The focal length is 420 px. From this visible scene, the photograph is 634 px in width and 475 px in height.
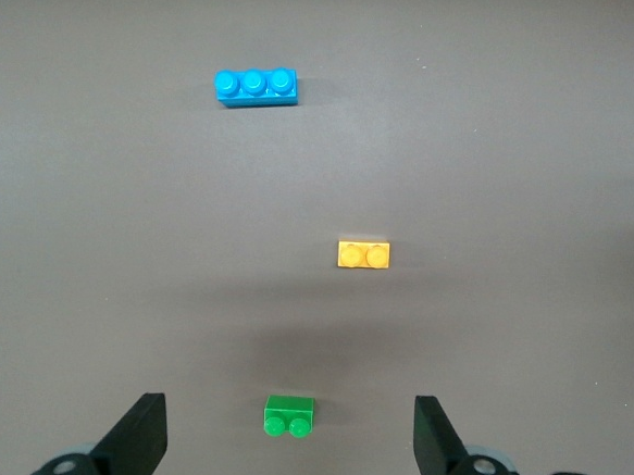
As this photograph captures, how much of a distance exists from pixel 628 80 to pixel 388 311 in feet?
1.372

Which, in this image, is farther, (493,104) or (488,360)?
(488,360)

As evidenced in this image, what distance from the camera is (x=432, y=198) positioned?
1.789ft

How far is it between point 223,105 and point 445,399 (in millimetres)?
490

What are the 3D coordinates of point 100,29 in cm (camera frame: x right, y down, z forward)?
(-27.0, -25.9, 52.8)

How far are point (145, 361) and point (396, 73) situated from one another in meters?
0.505

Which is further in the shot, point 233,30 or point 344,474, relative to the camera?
point 344,474

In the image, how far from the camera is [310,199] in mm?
547

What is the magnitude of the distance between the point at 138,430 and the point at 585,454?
673mm

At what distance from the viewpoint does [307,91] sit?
1.749ft

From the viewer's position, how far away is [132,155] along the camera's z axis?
0.544 metres

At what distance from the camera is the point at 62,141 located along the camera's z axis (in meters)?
0.543

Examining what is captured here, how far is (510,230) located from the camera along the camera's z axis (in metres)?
0.548

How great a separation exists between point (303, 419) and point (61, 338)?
13.72 inches

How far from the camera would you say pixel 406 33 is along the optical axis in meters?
0.524

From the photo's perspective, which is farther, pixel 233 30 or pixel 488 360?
pixel 488 360

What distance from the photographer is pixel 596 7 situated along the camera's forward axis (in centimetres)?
51.8

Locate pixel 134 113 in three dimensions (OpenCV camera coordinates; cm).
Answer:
(-23.3, -15.8, 53.8)

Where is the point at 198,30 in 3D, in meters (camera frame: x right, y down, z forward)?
(-0.147, -0.257, 0.527)

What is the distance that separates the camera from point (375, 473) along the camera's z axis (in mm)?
587

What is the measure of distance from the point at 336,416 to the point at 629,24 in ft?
2.055
